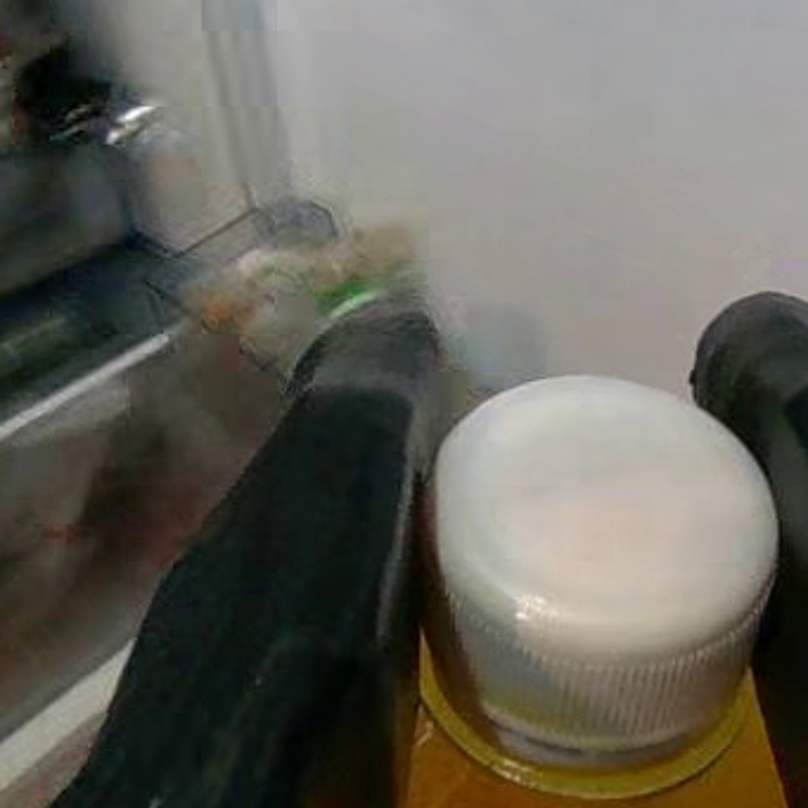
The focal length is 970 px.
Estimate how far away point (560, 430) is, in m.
0.077
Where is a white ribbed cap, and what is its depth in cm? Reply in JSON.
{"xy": [603, 520], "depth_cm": 7.0}
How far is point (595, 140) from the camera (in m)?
0.415
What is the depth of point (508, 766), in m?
0.072
